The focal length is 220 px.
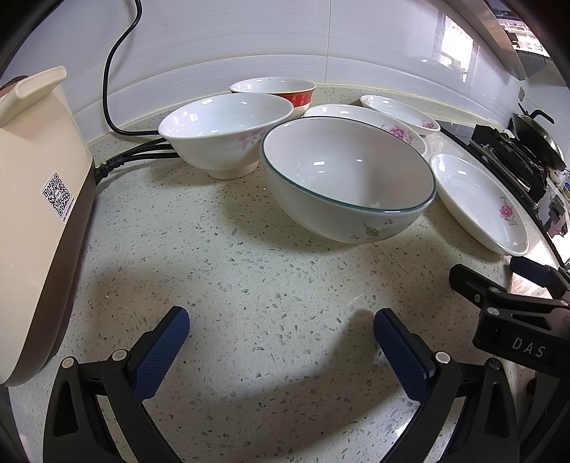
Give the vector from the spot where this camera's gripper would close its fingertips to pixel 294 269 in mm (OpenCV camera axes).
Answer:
(8, -20, 2)

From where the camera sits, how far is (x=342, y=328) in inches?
4.33

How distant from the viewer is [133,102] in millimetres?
207

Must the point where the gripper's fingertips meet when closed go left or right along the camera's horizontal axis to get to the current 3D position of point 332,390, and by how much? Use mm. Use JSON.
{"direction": "right", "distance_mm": 26}

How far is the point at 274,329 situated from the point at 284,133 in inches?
5.09

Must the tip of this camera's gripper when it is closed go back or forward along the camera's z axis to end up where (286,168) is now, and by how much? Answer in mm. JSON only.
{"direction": "forward", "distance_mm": 25}

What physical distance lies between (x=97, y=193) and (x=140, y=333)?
0.629ft

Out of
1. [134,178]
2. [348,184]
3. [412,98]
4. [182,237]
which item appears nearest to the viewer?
[182,237]

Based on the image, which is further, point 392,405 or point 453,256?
point 453,256

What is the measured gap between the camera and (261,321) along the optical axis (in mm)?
113

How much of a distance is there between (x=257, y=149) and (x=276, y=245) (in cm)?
7.2

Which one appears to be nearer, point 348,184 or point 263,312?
point 263,312

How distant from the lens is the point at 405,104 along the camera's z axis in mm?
318

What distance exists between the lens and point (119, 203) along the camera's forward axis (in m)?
0.17

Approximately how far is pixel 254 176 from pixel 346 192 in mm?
80

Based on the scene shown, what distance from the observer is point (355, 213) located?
8.6 cm

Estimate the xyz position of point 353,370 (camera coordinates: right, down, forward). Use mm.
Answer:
(38, 65, 96)

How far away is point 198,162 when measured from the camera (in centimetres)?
15.3

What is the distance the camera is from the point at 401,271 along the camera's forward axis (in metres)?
0.13

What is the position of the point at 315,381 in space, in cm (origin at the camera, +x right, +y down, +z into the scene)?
(1.8, 6.8, 9.4)

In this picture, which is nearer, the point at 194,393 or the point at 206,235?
the point at 194,393

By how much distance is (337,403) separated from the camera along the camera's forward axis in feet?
0.28

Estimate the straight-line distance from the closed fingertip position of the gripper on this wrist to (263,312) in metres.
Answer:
0.02

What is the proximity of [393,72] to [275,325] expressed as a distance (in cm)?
50.2

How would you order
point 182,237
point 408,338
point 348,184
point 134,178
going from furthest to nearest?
1. point 134,178
2. point 348,184
3. point 182,237
4. point 408,338

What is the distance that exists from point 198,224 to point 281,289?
7.9 centimetres

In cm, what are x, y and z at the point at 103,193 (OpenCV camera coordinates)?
(-20.1, -5.9, 18.6)
